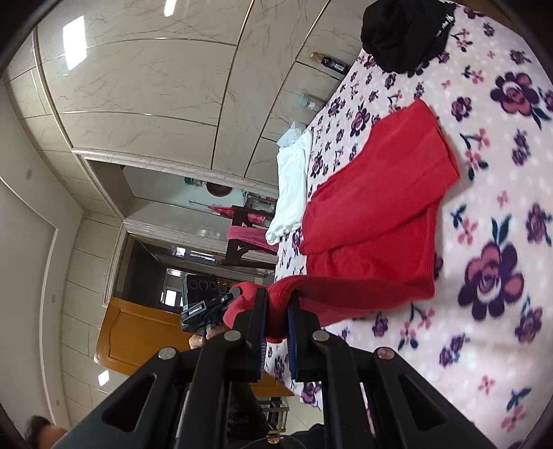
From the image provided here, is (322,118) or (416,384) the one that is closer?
(416,384)

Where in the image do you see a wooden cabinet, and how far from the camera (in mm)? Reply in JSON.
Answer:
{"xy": [135, 338], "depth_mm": 1589}

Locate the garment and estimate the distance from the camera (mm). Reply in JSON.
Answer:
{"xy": [373, 221], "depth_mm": 282}

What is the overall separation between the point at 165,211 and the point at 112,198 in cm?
67.3

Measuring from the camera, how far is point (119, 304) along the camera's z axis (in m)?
1.716

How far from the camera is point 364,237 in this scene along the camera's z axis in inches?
11.97

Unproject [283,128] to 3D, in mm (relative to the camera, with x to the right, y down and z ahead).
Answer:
(33, -468, 810)

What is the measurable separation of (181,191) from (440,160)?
103.70 inches

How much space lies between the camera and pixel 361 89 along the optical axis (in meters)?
0.391

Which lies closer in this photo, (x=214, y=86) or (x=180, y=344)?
(x=214, y=86)

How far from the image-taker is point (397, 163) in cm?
24.4

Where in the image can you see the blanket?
(500,311)

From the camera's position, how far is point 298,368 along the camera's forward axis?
0.219 feet

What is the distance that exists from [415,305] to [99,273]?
265.1 cm

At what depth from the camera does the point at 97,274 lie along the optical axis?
5.719 ft

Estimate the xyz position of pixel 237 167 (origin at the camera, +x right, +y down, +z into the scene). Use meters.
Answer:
(-0.205, -0.389, 1.087)

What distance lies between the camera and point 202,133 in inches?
33.99

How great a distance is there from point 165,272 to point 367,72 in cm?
450.4

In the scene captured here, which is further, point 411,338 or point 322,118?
point 322,118

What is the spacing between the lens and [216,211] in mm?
2434
